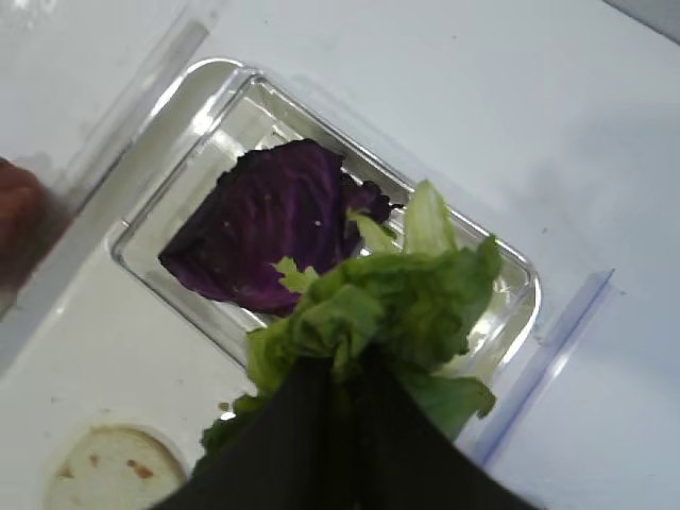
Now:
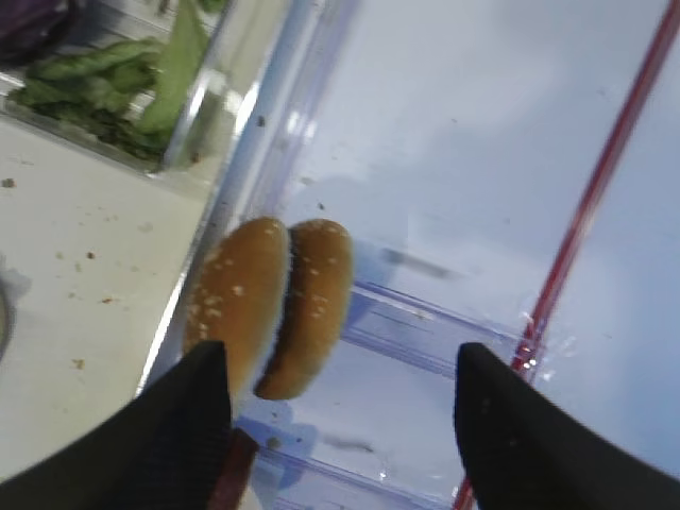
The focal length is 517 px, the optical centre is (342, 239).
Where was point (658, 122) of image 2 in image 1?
out of view
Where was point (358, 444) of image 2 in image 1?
out of view
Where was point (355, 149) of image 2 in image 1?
[548, 479]
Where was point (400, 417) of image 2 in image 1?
out of view
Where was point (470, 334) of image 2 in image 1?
out of view
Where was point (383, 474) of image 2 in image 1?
out of view
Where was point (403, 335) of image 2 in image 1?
out of view
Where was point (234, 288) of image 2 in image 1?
out of view
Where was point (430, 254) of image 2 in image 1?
out of view
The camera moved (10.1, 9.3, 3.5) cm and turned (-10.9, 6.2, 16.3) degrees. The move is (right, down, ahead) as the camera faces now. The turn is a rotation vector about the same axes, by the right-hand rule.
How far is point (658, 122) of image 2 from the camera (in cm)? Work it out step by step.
Match in image 1: out of view, so can't triangulate
Estimated depth ~ 28.5 cm
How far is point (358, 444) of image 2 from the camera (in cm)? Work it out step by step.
Match in image 1: out of view, so can't triangulate
Estimated depth ~ 30.0 cm
